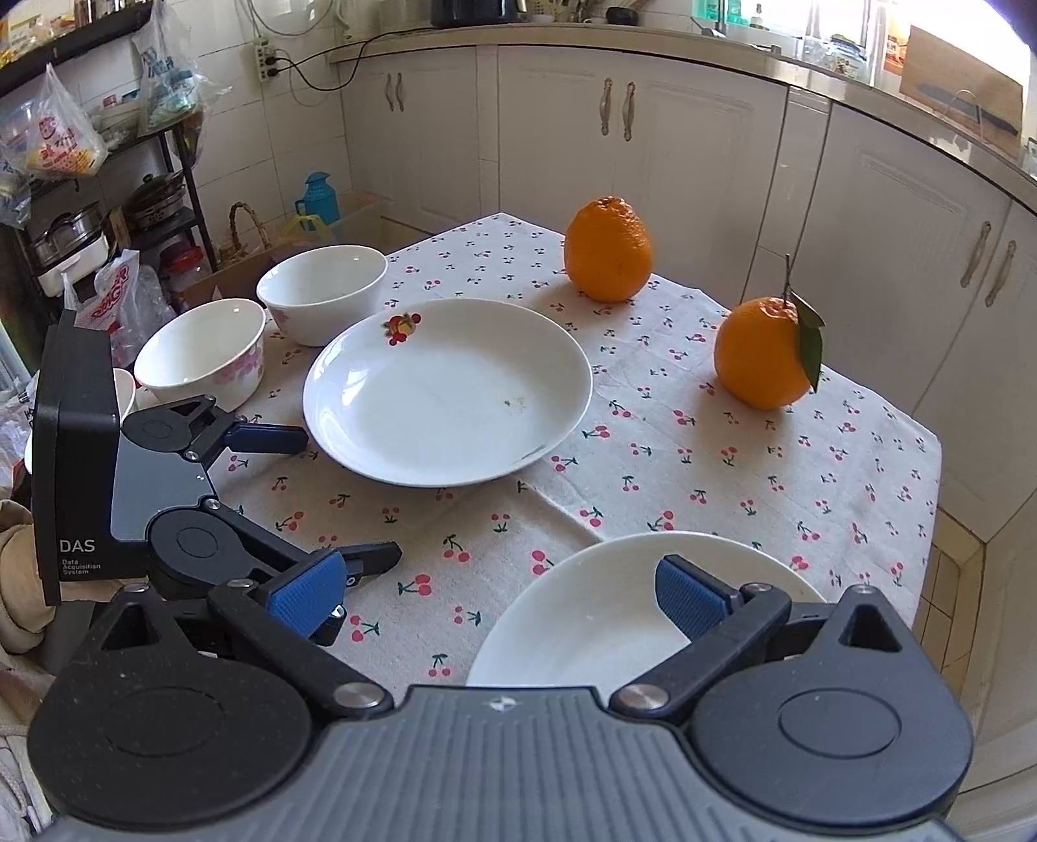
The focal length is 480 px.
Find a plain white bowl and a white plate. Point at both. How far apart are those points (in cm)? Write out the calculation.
Plain white bowl: at (210, 349), depth: about 33.9 cm
White plate: at (455, 390), depth: about 33.4 cm
Offset in the image plane: about 21.0 cm
Depth offset = 33.9 - 33.4 = 0.5 cm
Distance = sqrt(offset in the image plane^2 + depth offset^2) = sqrt(21.0^2 + 0.5^2) = 21.0 cm
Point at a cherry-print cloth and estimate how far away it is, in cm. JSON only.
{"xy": [829, 484], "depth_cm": 27.8}
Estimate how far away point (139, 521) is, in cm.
15.1
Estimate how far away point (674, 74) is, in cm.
71.8
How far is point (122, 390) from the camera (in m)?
0.27
